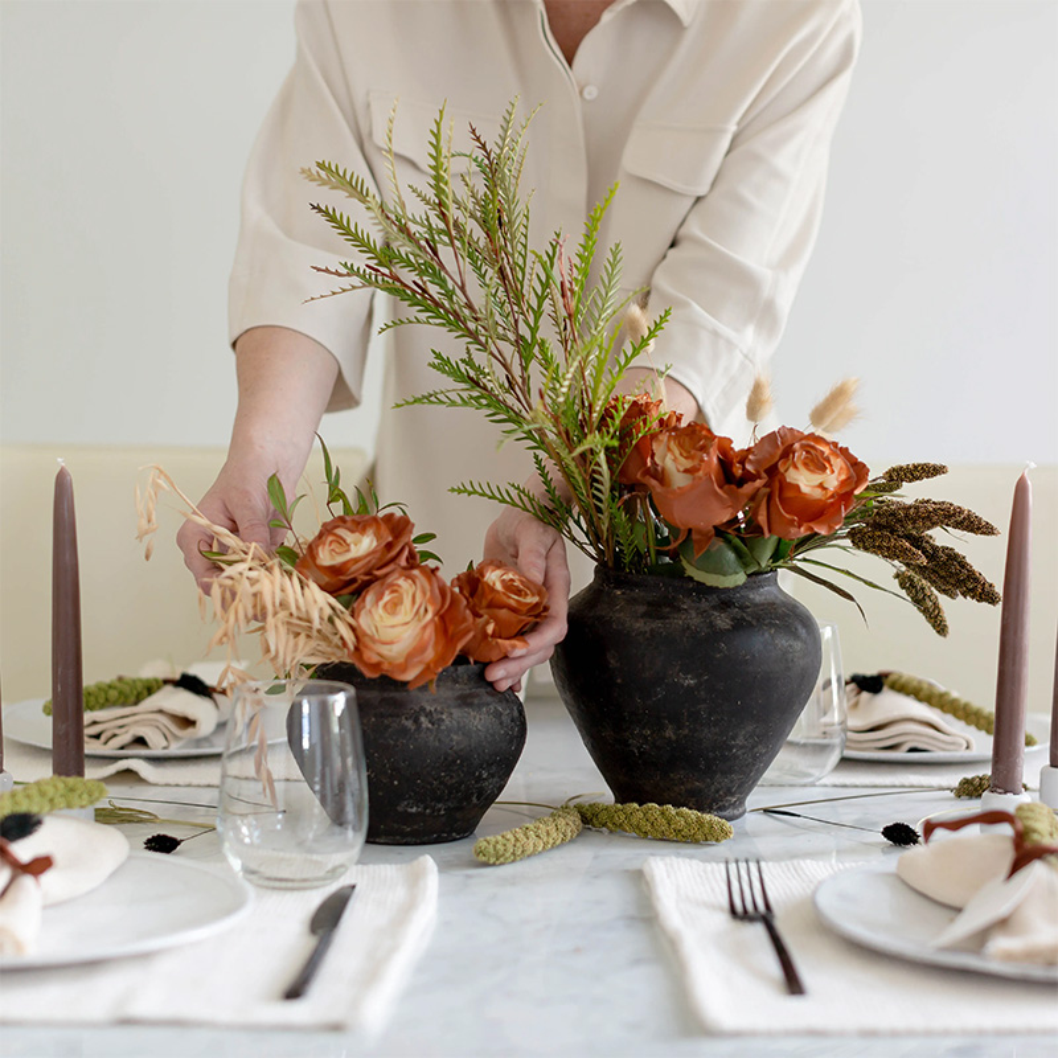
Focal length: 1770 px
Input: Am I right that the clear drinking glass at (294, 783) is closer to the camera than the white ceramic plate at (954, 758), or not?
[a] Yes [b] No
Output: a
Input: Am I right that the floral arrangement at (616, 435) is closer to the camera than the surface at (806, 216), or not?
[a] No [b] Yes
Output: b
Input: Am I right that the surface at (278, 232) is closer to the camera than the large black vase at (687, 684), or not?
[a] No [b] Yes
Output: a
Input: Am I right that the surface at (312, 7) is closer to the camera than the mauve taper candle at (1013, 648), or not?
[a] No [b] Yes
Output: a
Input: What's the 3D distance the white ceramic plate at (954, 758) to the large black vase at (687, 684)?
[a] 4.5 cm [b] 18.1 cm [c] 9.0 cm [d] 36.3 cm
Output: d
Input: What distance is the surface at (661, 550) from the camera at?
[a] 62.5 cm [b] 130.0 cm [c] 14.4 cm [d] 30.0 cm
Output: b
